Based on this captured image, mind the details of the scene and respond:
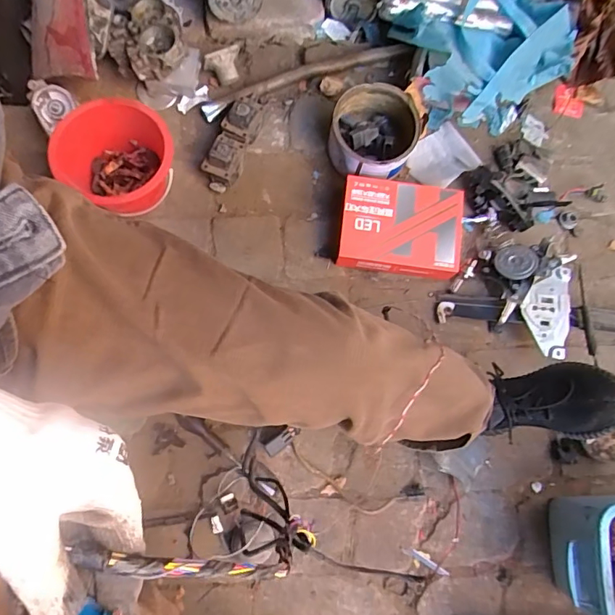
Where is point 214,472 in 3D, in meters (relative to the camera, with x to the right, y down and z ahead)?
(-0.149, 0.264, 0.763)

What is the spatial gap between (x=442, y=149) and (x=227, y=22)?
47.0cm

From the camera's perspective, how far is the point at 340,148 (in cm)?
85.4

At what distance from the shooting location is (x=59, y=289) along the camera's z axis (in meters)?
0.375

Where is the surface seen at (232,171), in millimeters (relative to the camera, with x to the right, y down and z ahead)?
(-133, -241, 845)

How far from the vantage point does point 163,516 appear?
0.745 metres

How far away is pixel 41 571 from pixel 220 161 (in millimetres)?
713

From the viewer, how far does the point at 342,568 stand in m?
0.748

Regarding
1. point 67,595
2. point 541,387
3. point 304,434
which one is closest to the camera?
point 67,595

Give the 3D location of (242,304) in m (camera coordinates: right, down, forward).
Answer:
(-0.055, -0.003, 0.406)

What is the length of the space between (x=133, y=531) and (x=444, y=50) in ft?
2.915

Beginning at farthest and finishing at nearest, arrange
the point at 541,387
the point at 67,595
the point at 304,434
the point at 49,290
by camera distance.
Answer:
the point at 304,434, the point at 541,387, the point at 49,290, the point at 67,595

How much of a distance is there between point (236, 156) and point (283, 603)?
2.413 ft

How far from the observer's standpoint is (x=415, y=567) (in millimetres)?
754

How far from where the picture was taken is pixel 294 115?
0.914 m

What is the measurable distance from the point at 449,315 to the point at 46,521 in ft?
2.401

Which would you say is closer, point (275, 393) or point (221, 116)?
point (275, 393)

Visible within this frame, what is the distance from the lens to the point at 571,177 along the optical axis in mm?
934

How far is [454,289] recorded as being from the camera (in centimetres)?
85.6

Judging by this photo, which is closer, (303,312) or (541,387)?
(303,312)

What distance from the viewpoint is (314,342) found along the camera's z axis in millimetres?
405

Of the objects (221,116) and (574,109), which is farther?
(574,109)

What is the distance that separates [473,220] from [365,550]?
61.1 cm
